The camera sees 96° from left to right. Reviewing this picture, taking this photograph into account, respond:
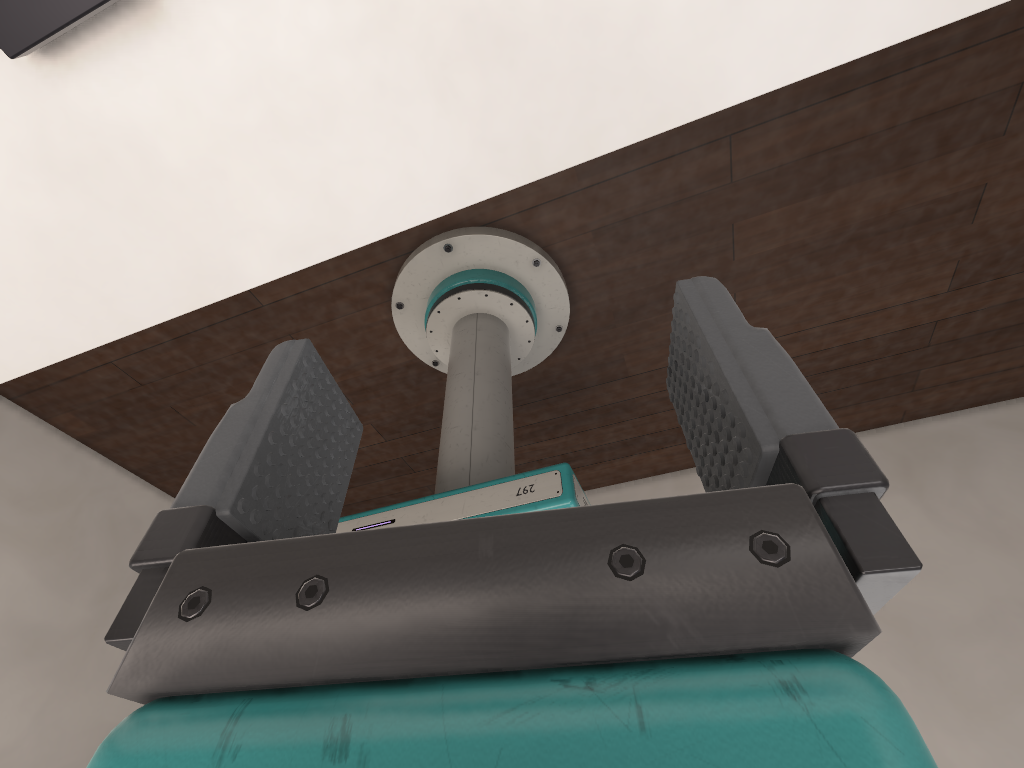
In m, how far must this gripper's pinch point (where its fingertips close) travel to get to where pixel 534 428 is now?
1.75

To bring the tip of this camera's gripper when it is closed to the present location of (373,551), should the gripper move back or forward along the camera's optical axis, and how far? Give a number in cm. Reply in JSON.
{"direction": "back", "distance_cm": 6.4}

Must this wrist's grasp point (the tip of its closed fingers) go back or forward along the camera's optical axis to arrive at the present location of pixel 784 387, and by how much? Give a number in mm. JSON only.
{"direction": "back", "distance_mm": 48}

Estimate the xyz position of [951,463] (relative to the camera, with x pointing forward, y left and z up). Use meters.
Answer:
(1.738, -1.651, -0.299)

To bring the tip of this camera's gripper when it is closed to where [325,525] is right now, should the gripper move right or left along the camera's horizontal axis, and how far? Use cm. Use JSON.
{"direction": "left", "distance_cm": 4.4}

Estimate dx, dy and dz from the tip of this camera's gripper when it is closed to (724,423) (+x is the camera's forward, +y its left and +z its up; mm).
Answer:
(-38, -46, -14)

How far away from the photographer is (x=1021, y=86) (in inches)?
41.43

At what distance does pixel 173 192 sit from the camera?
445 millimetres

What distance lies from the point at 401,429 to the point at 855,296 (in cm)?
163.4

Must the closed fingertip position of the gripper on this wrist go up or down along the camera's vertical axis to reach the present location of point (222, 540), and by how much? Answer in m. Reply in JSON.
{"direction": "down", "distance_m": 0.035}

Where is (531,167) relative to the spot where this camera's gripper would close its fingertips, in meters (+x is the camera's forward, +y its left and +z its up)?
(0.306, -0.022, 0.199)

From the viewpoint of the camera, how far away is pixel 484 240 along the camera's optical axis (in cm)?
123.5

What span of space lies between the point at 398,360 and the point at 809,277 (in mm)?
1324

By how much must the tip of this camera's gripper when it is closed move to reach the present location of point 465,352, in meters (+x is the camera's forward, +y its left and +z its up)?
(1.045, 0.115, 0.074)

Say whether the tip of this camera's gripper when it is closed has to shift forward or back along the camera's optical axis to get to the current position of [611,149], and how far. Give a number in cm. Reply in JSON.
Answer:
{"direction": "forward", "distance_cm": 29.6}

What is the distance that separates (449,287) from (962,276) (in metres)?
1.55

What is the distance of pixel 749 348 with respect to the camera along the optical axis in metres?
0.09

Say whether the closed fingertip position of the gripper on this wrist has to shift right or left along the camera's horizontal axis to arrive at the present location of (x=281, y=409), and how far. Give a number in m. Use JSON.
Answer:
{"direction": "left", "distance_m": 0.049}

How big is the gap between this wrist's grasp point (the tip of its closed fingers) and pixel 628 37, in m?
0.37

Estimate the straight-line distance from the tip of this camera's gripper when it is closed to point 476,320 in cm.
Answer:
114.7
